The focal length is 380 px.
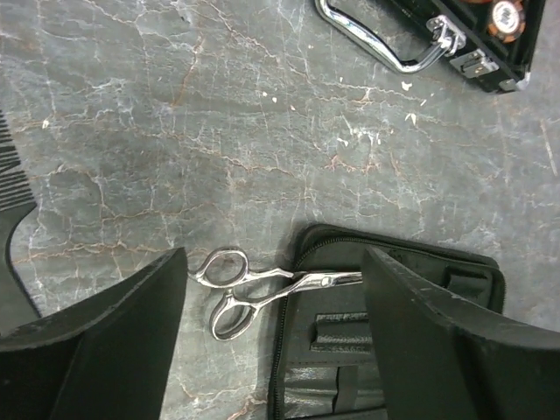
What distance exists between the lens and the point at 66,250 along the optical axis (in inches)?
6.90

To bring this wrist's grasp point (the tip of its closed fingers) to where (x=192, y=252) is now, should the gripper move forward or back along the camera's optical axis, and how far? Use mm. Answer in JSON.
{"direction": "forward", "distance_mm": 57}

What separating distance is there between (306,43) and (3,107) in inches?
6.60

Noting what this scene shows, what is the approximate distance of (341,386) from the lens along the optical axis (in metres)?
0.254

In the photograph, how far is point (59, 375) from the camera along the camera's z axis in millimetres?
62

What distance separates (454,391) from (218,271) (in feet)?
0.517

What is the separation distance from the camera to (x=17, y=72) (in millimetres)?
163

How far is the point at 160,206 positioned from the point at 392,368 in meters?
0.137

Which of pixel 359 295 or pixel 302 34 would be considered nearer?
pixel 302 34

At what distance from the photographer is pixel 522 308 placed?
0.394 m

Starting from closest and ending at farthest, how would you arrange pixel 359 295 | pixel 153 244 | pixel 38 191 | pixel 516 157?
pixel 38 191
pixel 153 244
pixel 359 295
pixel 516 157

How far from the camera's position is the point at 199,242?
20.8 cm

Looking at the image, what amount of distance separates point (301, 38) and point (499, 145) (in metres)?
0.233

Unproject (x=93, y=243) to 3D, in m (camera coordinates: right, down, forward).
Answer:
(-0.090, 0.016, 0.181)

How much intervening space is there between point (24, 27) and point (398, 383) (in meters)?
0.201

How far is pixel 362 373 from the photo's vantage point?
261 millimetres

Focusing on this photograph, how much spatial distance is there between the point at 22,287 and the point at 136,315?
10.5 cm

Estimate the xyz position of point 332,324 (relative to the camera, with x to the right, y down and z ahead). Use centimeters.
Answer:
(3.4, 7.5, 25.0)

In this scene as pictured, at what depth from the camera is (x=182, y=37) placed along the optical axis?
198 mm

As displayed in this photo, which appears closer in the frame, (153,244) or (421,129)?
(153,244)

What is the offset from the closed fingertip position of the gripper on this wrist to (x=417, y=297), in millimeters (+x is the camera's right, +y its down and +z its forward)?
(36, 3, -55)

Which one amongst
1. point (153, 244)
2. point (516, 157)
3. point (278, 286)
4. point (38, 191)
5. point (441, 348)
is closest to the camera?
point (441, 348)

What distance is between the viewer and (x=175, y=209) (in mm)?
201

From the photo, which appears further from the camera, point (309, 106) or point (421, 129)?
point (421, 129)

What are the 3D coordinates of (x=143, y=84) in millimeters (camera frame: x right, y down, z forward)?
(-69, -63, 189)

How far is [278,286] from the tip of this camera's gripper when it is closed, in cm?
9.2

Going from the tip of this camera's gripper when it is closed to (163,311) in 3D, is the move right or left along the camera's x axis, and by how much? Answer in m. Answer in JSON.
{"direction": "left", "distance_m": 0.034}
